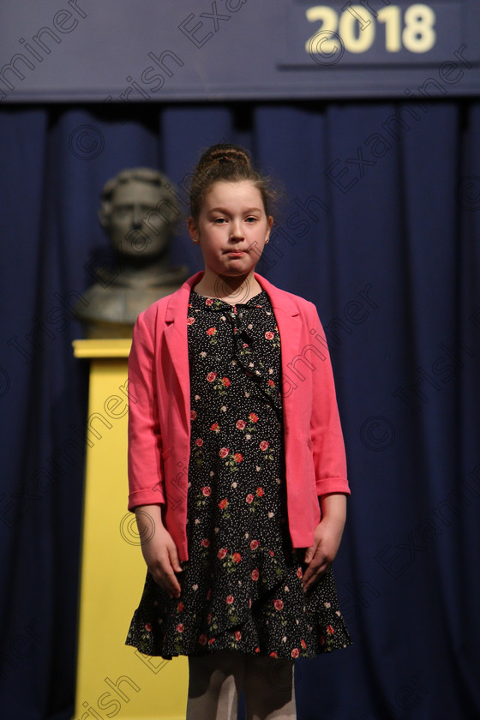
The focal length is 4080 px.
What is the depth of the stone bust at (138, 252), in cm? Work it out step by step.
Edge pixels: (157, 170), (120, 337)
Actual size ≈ 33.9 cm
Apparent size = √((157 − 120)² + (337 − 170)²) = 171 px
Depth = focal length × actual size ÷ apparent size = 4080 × 33.9 ÷ 171 = 808.8 cm
